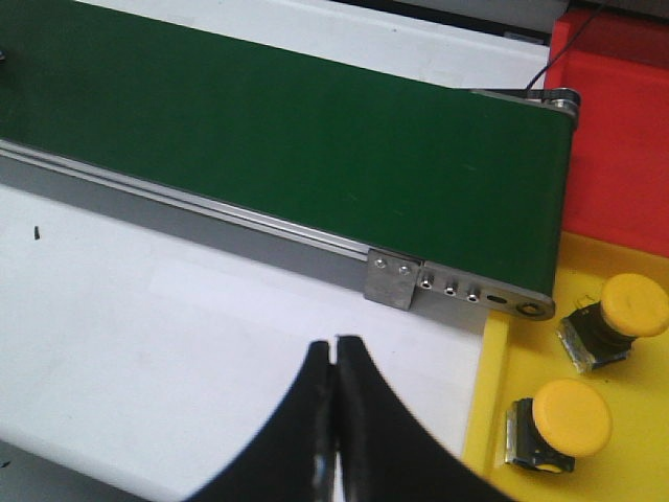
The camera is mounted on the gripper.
(1) What depth does the camera see the spot at (480, 283) at?
A) 30.5 cm B) 13.9 cm C) 67.0 cm D) 147.4 cm
Solution: A
(2) Which has the larger depth value, the spot at (66, 431) or the spot at (278, 94)?
A) the spot at (66, 431) B) the spot at (278, 94)
Solution: B
(3) I'm trying to figure out if the spot at (593, 21) or the spot at (662, 386) is closer to the camera. Which?
A) the spot at (593, 21) B) the spot at (662, 386)
Solution: B
(4) Report the depth value at the spot at (650, 304).
A) 28.9 cm B) 53.9 cm C) 100.7 cm
Solution: A
(5) Give the depth of the spot at (330, 202) relative to the camera.
A) 11.4 cm B) 6.6 cm C) 19.5 cm D) 33.3 cm
Solution: D
(6) The spot at (330, 202) to the spot at (593, 21), how far?
A) 33.3 cm B) 46.9 cm
Solution: A
